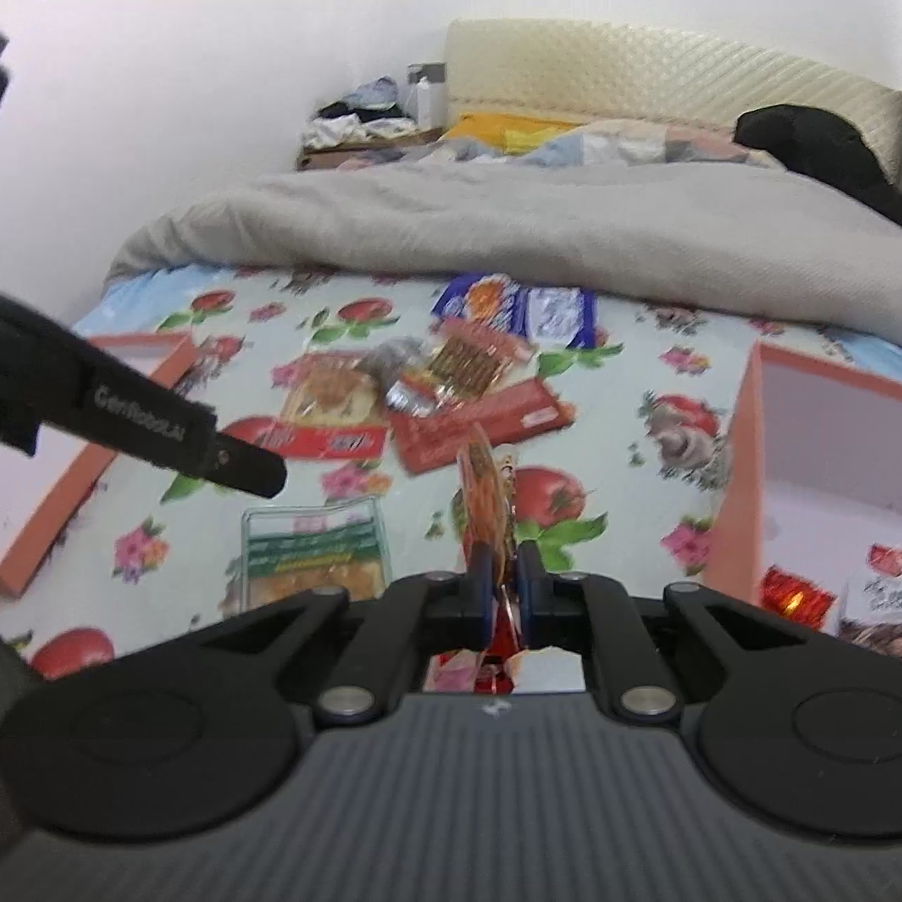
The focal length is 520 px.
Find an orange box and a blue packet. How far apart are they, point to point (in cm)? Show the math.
Orange box: pixel (846, 458), depth: about 34.6 cm
Blue packet: pixel (558, 318), depth: about 55.8 cm
Offset in the image plane: about 26.0 cm
Depth offset = 55.8 - 34.6 = 21.2 cm
Distance = sqrt(offset in the image plane^2 + depth offset^2) = sqrt(26.0^2 + 21.2^2) = 33.5 cm
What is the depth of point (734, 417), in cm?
35.4
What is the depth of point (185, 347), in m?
0.483
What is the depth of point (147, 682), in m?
0.050
